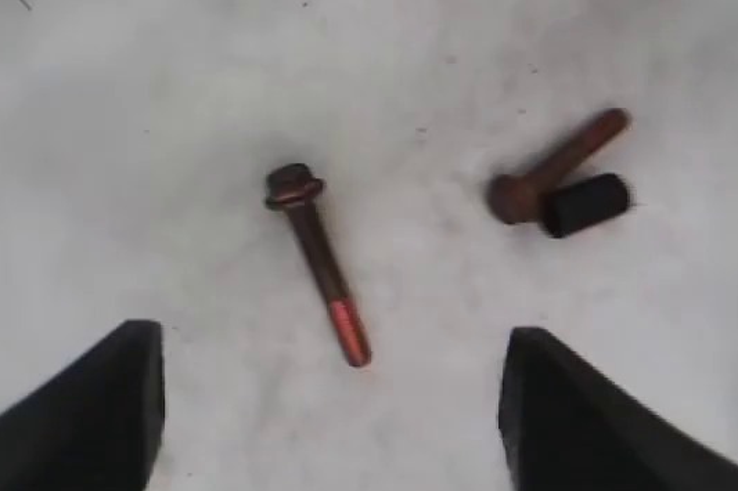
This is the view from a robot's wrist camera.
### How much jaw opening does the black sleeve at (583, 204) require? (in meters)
Something like 0.018 m.

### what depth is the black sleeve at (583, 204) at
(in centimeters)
The black sleeve at (583, 204) sits about 25.7 cm away.

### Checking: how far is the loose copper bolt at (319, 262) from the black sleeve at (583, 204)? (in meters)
I'd say 0.104 m.

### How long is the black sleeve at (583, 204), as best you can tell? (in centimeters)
That's around 3.8 cm.

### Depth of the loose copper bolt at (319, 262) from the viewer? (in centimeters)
Depth: 22.9 cm.

